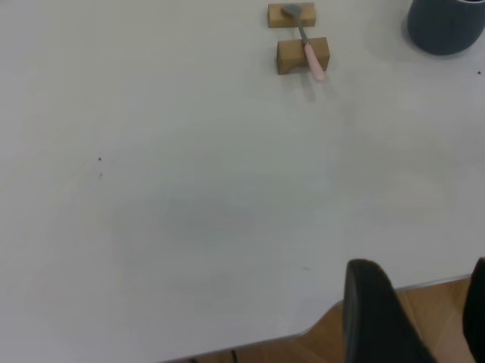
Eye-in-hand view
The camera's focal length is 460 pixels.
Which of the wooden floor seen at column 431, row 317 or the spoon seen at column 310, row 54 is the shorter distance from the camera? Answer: spoon
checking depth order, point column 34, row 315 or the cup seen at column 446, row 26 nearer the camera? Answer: point column 34, row 315
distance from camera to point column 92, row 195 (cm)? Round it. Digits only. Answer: 52
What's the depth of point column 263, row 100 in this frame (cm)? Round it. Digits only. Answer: 57
